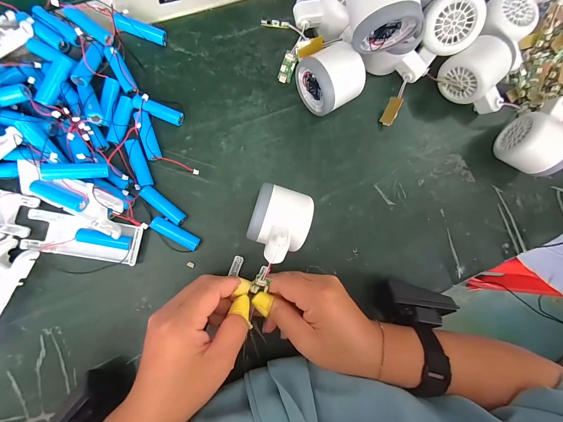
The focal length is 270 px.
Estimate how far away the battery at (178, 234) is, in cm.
27.7
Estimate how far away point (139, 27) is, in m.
0.276
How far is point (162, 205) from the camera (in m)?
0.274
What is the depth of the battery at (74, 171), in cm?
24.9
